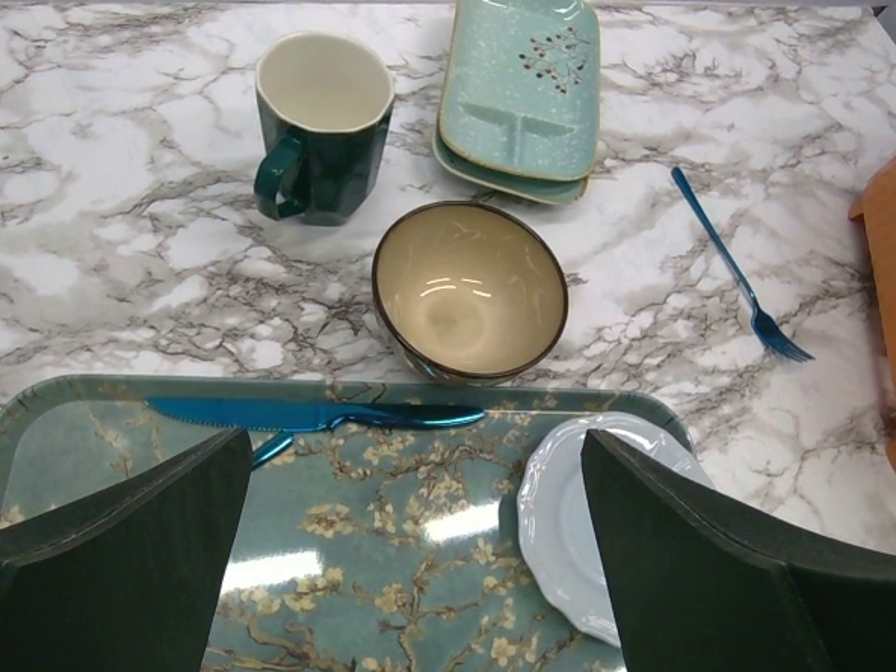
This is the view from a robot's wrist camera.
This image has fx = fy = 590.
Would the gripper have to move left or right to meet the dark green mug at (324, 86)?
left
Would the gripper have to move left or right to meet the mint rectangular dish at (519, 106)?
right
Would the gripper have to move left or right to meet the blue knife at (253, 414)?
left
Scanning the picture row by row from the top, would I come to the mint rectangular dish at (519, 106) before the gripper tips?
yes
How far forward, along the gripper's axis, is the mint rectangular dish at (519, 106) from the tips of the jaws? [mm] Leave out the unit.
421
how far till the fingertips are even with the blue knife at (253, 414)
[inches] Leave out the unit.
5.4
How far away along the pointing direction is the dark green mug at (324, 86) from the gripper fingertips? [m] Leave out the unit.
0.285
